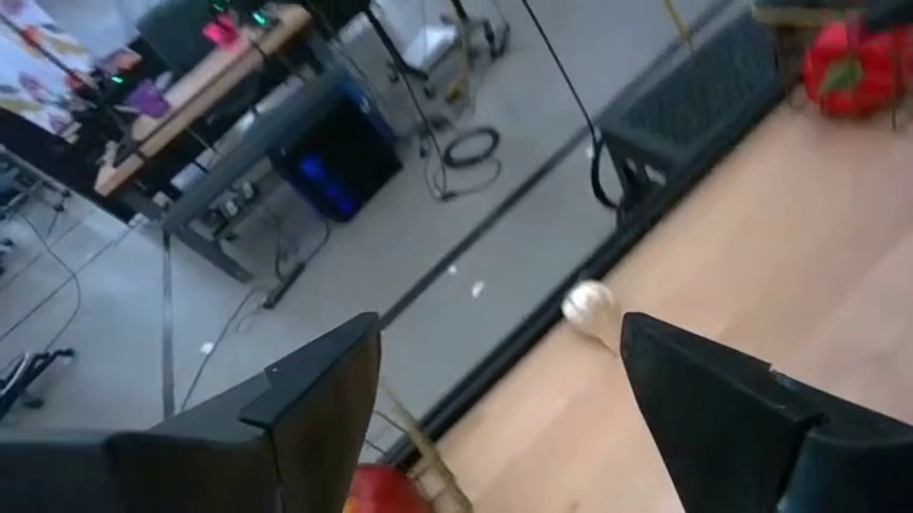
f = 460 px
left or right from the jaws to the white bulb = right
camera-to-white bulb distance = 38.7 cm
